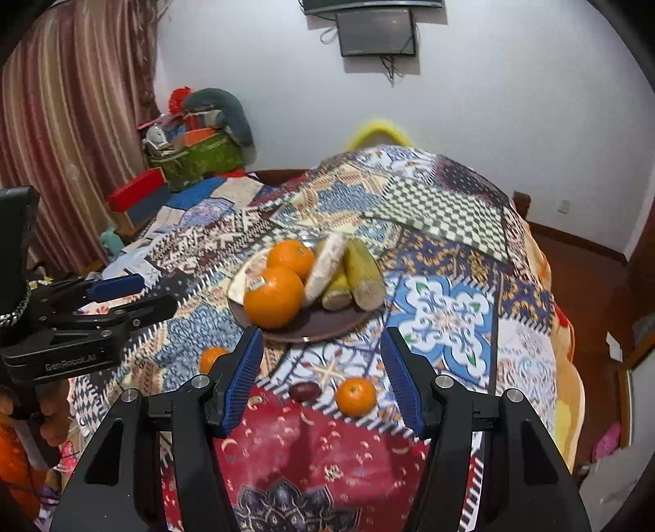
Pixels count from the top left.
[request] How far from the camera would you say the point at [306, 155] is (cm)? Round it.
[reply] Its depth is about 153 cm.
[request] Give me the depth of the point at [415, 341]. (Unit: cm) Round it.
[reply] It's roughly 24 cm from the lens.
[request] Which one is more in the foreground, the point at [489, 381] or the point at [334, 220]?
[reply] It looks like the point at [489, 381] is nearer.
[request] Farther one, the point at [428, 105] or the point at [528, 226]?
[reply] That's the point at [428, 105].
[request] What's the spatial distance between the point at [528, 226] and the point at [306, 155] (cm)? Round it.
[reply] roughly 138 cm
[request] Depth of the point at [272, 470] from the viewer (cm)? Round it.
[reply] Depth: 15 cm.
